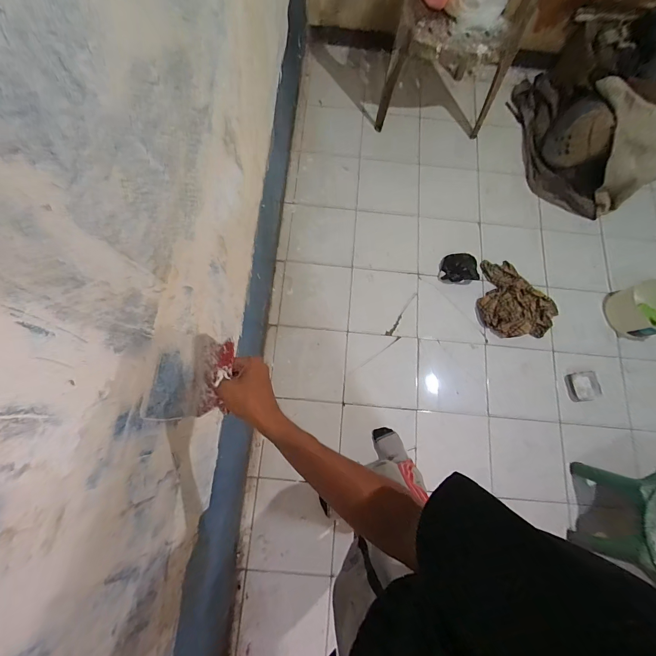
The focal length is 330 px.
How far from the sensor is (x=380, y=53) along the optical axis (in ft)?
6.174

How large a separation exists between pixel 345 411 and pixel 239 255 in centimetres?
78.9

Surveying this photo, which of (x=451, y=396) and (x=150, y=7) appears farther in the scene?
(x=451, y=396)

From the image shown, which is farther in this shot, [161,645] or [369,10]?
[369,10]

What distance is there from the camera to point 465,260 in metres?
1.515

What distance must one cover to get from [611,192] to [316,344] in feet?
5.079

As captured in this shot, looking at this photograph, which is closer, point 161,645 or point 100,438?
point 100,438

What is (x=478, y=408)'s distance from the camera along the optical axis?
1420mm

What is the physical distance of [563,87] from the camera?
1.734m

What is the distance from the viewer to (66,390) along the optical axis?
307 millimetres

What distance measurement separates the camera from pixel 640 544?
111.9 centimetres

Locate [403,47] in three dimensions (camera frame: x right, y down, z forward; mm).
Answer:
(332, -1228, 1447)

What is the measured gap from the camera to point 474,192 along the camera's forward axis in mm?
1625

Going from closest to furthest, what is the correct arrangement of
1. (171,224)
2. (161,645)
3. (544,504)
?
1. (171,224)
2. (161,645)
3. (544,504)

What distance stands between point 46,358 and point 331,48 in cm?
247.0

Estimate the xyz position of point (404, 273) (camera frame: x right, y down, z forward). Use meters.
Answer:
(0.361, -0.256, 1.556)

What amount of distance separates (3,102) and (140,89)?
199 mm

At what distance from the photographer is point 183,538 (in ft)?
2.104

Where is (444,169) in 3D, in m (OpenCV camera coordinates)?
(0.609, -0.832, 1.737)

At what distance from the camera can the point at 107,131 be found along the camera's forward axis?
13.24 inches

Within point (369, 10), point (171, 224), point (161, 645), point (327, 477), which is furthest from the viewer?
point (369, 10)

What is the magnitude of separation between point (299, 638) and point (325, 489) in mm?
1168

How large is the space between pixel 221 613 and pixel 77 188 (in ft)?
4.497
